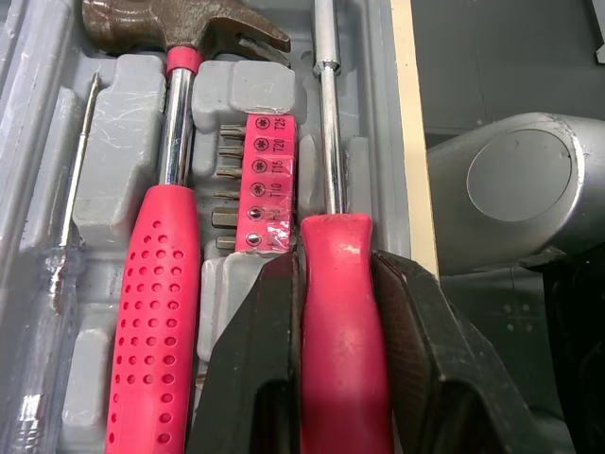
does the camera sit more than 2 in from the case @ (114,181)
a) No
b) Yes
b)

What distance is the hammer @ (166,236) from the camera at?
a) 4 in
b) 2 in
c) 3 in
a)

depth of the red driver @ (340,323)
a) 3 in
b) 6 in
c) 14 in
a)

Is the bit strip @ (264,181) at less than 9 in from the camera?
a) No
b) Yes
b)

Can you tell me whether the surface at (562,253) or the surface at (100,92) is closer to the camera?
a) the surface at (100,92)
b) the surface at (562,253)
a)

